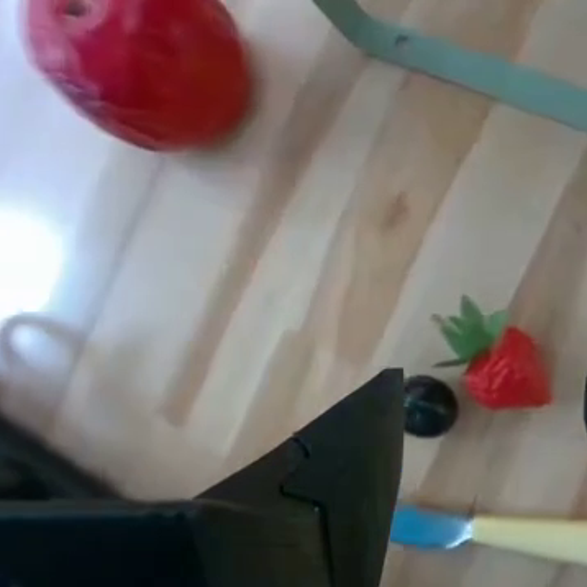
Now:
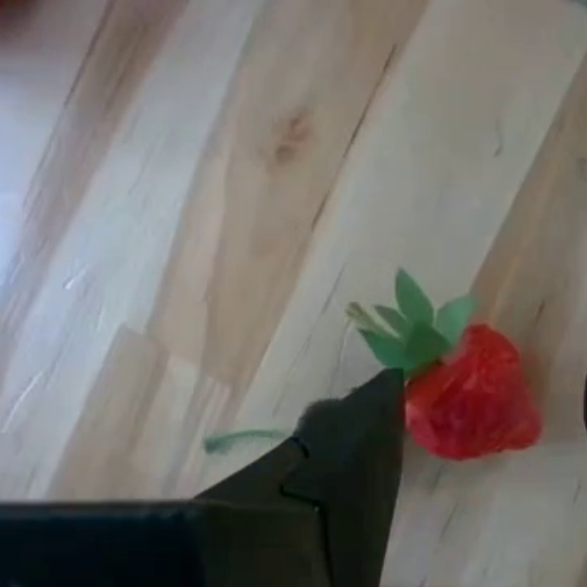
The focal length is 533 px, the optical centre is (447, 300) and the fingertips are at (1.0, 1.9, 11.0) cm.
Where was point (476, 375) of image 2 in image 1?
[510, 358]
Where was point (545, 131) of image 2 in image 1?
[553, 208]
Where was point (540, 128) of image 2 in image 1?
[550, 206]
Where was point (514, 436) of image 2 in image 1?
[534, 398]
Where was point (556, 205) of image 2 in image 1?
[561, 253]
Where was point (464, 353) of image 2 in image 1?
[503, 344]
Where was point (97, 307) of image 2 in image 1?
[272, 316]
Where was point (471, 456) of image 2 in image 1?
[508, 409]
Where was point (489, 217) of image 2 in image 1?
[519, 260]
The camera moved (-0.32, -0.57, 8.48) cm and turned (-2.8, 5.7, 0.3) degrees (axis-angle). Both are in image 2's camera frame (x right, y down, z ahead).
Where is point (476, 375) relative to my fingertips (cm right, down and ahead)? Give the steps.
Same point in image 1: (510, 358)
Lens distortion: small
With the camera's turn undone = (510, 358) rotated by (2.8, -5.7, -0.3) degrees = (457, 331)
Disparity in y = 331 − 375 = -44 px
Pixels from centre = 331 − 300 = 31 px
Depth = (focal length × move down − pixels from centre × move ahead) ÷ disparity = (533 × (-0.57) − 31 × 8.48) ÷ (-44) = (-303.81 − 262.88) ÷ (-44) = -566.69 ÷ (-44) = 12.9 cm
Right of the camera = (x − centre x) × depth ÷ focal length = (476 − 447) × 12.9 ÷ 533 = 0.7 cm
Down from the camera = (y − centre y) × depth ÷ focal length = (375 − 300) × 12.9 ÷ 533 = 1.8 cm
Offset = (right, down, depth) − fingertips = (0.7, 1.8, 12.9) − (1.0, 1.9, 11.0) = (-0.3, -0.1, 1.9) cm
Between the fingers? no
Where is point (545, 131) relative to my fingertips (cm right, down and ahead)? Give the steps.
Same point in image 1: (553, 208)
Lens distortion: small
With the camera's turn undone = (553, 208) rotated by (2.8, -5.7, -0.3) degrees = (499, 182)
Disparity in y = 182 − 131 = 51 px
Pixels from centre = 182 − 300 = -118 px
Depth = (focal length × move down − pixels from centre × move ahead) ÷ disparity = (533 × (-0.57) − (-118) × 8.48) ÷ 51 = (-303.81 − (-1000.64)) ÷ 51 = 696.83 ÷ 51 = 13.7 cm
Right of the camera = (x − centre x) × depth ÷ focal length = (545 − 447) × 13.7 ÷ 533 = 2.5 cm
Down from the camera = (y − centre y) × depth ÷ focal length = (131 − 300) × 13.7 ÷ 533 = -4.3 cm
Offset = (right, down, depth) − fingertips = (2.5, -4.3, 13.7) − (1.0, 1.9, 11.0) = (1.5, -6.2, 2.7) cm
Between the fingers? no
